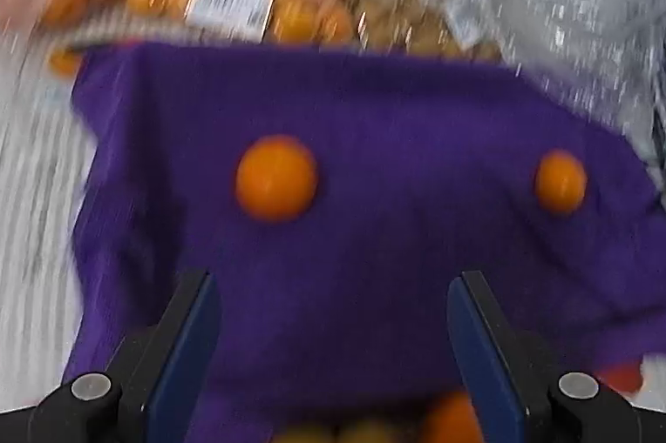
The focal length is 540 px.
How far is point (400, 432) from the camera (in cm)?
20.3
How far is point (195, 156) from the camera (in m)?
0.29
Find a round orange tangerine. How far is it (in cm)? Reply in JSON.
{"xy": [277, 172], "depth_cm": 26.2}
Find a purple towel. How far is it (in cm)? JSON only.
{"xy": [427, 152], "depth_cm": 33.4}
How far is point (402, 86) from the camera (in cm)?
34.7
